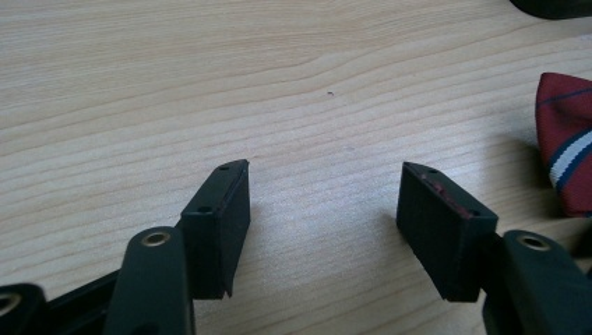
Guess how far pixel <203, 76> is from the lens. Give it in mm. Answer in JSON. -> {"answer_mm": 145}
Depth-wise, pixel <233, 25> or pixel <348, 270>: which comes first? Answer in JSON. -> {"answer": "pixel <348, 270>"}
What's the camera's distance to pixel <415, 18> in mm? Answer in JSON. -> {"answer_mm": 170}
